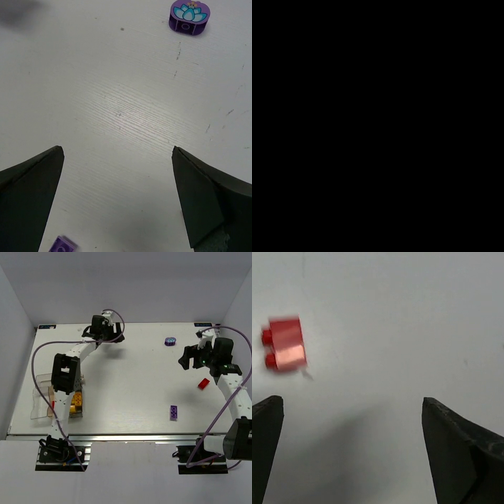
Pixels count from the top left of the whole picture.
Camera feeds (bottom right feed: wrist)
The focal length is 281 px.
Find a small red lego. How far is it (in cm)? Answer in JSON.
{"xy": [284, 342], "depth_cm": 17.5}
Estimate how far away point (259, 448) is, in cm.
11.7
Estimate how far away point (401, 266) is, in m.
0.246
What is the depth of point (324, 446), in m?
0.209
